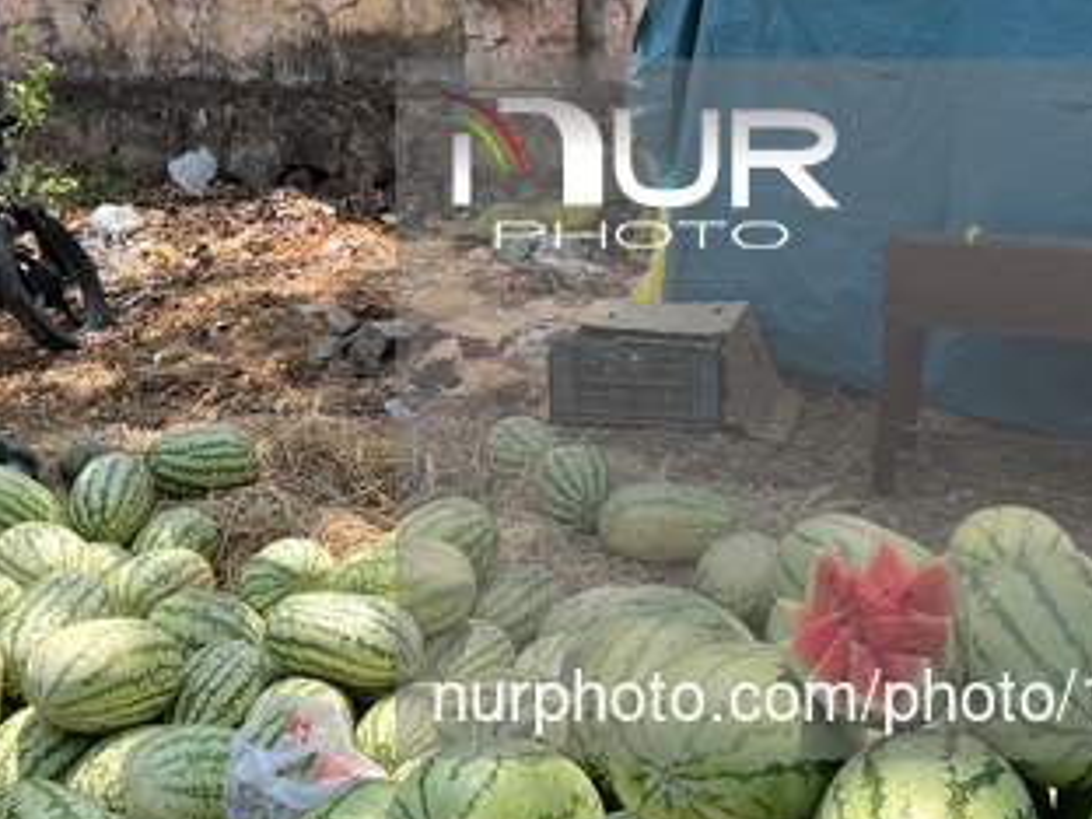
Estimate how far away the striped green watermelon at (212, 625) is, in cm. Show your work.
Edges: (151, 622), (262, 617)
Real size ≈ 25.3 cm
Size in the image = √((262 - 151)² + (622 - 617)²) = 111 px
Focal length ≈ 1450 px
Distance = focal length · real size / size in the image = 1450 · 25.3 / 111 = 330.5 cm
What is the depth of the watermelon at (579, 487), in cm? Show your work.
Edges: (574, 443), (574, 529)
Real size ≈ 27.4 cm
Size in the image = 529 - 443 = 86 px
Distance = focal length · real size / size in the image = 1450 · 27.4 / 86 = 462.0 cm
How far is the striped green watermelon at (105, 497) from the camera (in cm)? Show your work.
Edges: (114, 450), (114, 543)
Real size ≈ 27.3 cm
Size in the image = 543 - 450 = 93 px
Distance = focal length · real size / size in the image = 1450 · 27.3 / 93 = 425.6 cm
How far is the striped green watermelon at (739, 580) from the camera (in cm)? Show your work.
Edges: (754, 532), (754, 630)
Real size ≈ 21.8 cm
Size in the image = 630 - 532 = 98 px
Distance = focal length · real size / size in the image = 1450 · 21.8 / 98 = 322.6 cm
